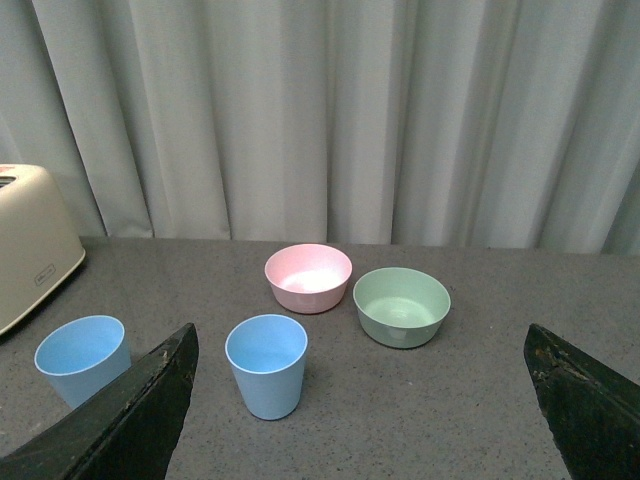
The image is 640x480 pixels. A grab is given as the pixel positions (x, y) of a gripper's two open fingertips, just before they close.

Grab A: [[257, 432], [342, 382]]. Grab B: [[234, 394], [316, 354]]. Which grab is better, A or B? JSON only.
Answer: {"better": "B", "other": "misses"}

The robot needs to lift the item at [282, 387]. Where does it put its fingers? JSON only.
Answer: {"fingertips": [[221, 368], [314, 356]]}

